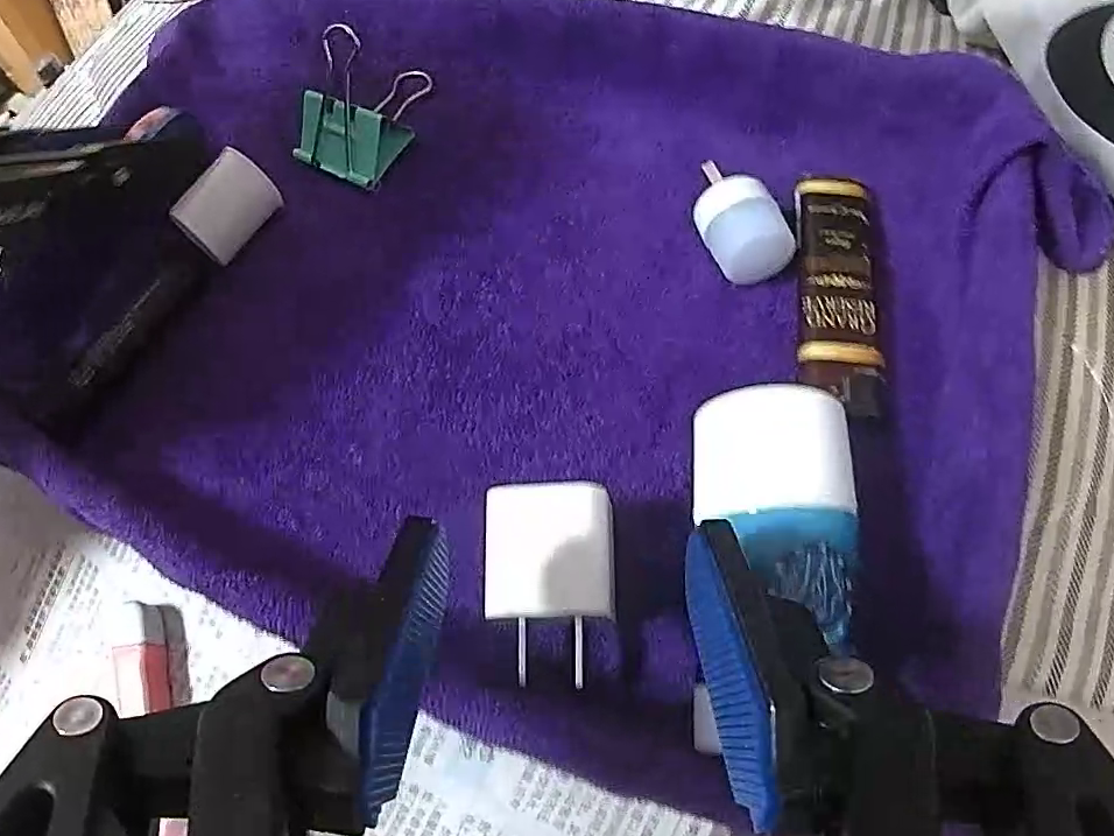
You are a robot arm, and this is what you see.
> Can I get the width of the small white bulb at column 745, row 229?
24 mm
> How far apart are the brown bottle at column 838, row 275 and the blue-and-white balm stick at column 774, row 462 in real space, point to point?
71 mm
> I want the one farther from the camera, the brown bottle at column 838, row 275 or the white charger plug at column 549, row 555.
the brown bottle
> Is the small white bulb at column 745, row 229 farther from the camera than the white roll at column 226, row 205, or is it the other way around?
the white roll
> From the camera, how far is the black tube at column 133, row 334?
212 mm
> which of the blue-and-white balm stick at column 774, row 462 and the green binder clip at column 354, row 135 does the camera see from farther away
the green binder clip
